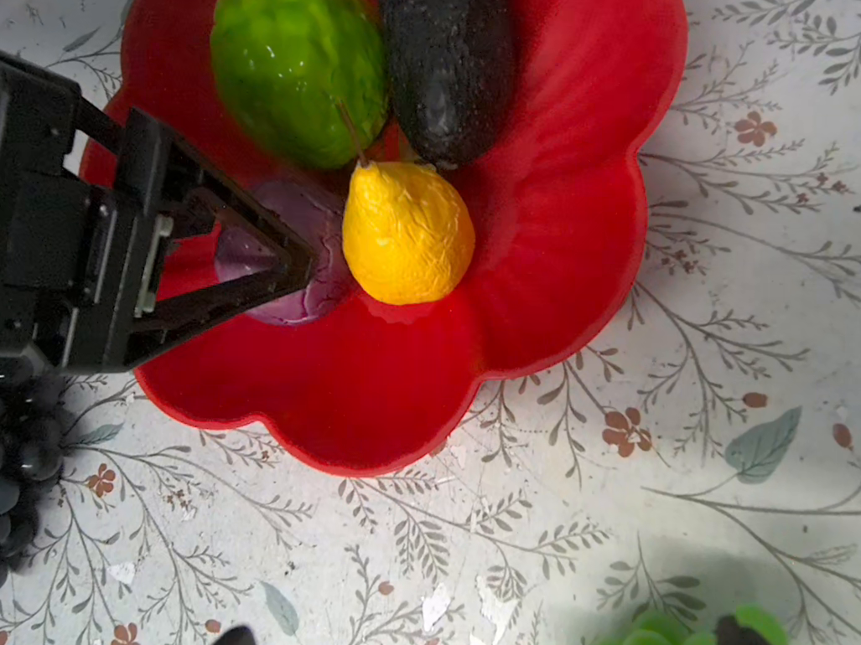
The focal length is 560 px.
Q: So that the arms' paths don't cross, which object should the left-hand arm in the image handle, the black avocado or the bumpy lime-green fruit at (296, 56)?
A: The bumpy lime-green fruit
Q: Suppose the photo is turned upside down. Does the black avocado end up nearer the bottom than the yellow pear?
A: Yes
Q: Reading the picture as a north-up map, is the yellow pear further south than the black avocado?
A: Yes
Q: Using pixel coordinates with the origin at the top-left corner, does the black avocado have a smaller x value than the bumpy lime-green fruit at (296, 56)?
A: No
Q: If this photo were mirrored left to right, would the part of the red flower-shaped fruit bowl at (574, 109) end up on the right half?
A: No
